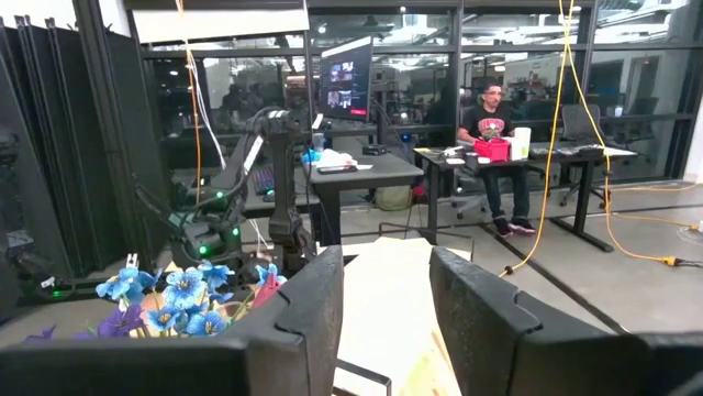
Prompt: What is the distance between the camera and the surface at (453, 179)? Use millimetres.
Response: Somewhere near 3585 millimetres.

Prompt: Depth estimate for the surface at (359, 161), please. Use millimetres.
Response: The depth is 1606 millimetres.

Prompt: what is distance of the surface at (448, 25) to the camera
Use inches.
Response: 139.6 inches or so.

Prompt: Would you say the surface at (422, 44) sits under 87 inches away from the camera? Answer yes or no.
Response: no

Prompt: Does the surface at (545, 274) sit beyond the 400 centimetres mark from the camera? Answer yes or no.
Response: no

